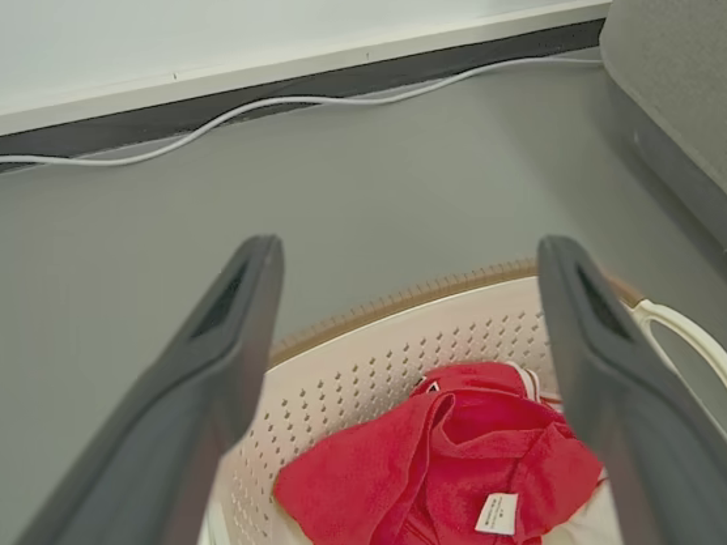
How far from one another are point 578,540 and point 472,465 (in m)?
0.099

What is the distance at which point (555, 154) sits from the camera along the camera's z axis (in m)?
0.624

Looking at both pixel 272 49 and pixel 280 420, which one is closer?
pixel 280 420

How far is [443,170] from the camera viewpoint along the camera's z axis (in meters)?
0.604

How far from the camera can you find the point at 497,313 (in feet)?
1.323

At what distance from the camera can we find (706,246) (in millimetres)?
558

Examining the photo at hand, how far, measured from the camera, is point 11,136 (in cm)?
55.6

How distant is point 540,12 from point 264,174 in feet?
1.162

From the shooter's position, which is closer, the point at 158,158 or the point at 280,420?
the point at 280,420

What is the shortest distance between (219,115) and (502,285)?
1.196ft

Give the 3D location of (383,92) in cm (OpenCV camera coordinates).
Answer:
(2.1, -19.1, 66.0)

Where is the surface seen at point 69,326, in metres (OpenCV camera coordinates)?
(-0.222, 0.040, 0.492)

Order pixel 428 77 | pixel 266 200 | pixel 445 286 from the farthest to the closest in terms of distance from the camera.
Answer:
pixel 428 77, pixel 266 200, pixel 445 286

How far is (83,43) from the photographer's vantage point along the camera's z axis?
1.718ft

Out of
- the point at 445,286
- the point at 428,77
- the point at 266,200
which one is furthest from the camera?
the point at 428,77

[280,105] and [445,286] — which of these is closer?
[445,286]

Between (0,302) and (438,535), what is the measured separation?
0.370 m

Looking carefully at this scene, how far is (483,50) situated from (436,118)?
0.107 metres

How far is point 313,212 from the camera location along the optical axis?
0.569 m

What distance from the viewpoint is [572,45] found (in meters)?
0.712

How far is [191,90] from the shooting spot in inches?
22.96

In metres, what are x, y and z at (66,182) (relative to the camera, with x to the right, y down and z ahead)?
(-0.267, -0.082, 0.573)

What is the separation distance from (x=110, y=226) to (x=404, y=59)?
333 mm
